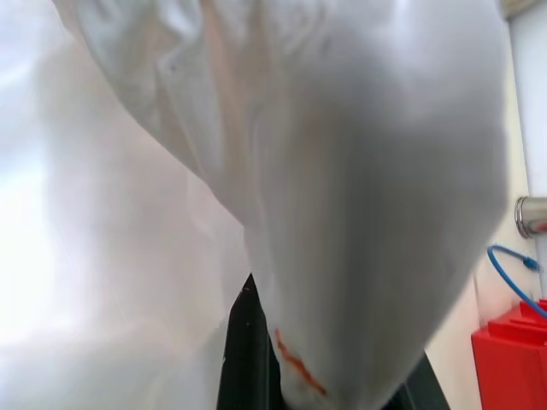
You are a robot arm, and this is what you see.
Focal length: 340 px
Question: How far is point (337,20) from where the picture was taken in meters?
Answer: About 0.058 m

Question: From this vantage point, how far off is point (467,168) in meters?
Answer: About 0.072 m

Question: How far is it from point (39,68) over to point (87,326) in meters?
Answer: About 0.121 m

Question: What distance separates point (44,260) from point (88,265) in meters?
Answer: About 0.018 m

